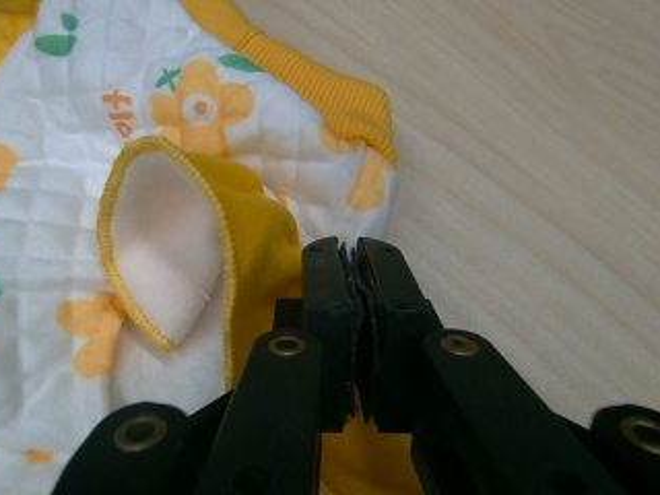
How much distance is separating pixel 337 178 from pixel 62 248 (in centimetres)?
7.3

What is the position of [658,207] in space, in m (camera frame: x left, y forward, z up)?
(-0.108, 0.152, 0.013)

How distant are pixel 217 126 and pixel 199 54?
0.024 metres

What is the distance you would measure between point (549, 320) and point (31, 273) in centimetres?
14.4

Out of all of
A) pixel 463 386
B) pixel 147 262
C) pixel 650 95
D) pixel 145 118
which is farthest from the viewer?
pixel 650 95

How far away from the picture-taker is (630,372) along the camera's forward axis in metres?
0.135

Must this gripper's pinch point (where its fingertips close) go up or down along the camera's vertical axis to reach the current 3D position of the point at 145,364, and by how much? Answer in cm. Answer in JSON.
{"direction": "down", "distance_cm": 2.4}

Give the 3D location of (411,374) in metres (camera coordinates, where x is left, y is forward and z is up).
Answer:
(-0.014, 0.076, -0.021)

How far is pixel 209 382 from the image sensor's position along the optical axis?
117 mm

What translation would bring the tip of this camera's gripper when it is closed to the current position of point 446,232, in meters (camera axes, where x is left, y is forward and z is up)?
(-0.033, 0.030, 0.011)

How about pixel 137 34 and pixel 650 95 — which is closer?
pixel 137 34

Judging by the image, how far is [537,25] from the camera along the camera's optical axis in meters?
0.170

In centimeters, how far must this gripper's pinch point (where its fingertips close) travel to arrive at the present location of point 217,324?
3.7

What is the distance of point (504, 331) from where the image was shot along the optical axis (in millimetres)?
135

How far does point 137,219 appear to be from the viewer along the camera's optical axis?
87mm

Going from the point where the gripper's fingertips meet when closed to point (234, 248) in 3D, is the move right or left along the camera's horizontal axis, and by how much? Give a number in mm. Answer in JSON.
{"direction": "left", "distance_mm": 20}

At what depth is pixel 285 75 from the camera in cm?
12.8

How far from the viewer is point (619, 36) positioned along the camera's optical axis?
6.79 inches

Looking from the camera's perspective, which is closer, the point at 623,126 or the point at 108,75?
the point at 108,75

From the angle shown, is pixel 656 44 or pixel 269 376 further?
pixel 656 44

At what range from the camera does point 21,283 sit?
0.347 feet

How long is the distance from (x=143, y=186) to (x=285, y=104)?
51 mm

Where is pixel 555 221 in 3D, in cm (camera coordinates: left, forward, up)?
(-7.2, 14.7, 0.8)

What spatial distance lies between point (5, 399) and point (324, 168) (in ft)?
0.302

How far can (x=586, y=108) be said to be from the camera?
0.161 metres

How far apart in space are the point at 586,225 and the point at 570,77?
0.057 m

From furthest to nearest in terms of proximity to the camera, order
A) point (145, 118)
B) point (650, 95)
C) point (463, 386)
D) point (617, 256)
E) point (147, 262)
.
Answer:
point (650, 95)
point (617, 256)
point (145, 118)
point (147, 262)
point (463, 386)
